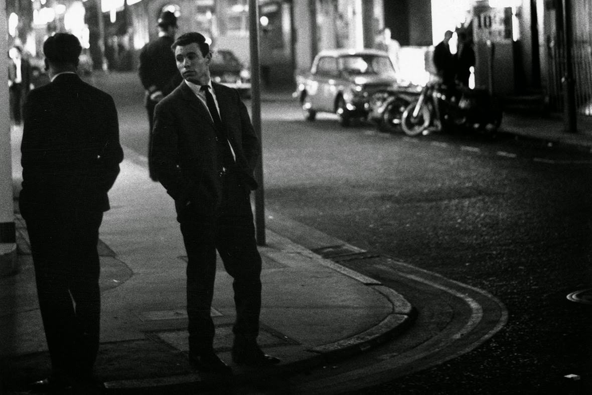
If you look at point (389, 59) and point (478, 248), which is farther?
point (389, 59)

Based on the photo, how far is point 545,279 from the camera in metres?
8.47

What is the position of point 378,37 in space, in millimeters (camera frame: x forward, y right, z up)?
(33156, 2357, 4585)

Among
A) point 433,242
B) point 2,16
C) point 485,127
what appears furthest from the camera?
point 485,127

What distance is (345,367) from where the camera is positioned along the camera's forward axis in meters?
6.40

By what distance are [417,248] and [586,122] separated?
1106 cm

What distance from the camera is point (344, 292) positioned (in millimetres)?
8164

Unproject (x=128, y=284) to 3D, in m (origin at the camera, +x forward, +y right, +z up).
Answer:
(8.52, -1.23, -0.64)

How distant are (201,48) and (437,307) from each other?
2.76 m

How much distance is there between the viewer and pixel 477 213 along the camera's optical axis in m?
11.7

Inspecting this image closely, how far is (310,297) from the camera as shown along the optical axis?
7984 millimetres

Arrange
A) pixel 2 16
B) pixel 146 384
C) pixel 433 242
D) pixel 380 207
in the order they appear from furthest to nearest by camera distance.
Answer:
pixel 380 207 > pixel 433 242 > pixel 2 16 > pixel 146 384

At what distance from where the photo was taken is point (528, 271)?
880 cm

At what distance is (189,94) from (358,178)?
8.58 meters

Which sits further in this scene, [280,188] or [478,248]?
[280,188]

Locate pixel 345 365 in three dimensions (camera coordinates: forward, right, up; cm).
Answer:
(643, 28, -94)

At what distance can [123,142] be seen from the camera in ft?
70.6

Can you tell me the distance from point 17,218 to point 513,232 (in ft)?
17.0

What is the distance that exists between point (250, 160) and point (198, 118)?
0.39 meters

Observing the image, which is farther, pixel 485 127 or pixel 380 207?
pixel 485 127

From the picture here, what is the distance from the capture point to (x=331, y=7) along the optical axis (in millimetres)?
39750

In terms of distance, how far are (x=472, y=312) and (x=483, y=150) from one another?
10220mm

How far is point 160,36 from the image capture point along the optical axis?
13.2 metres
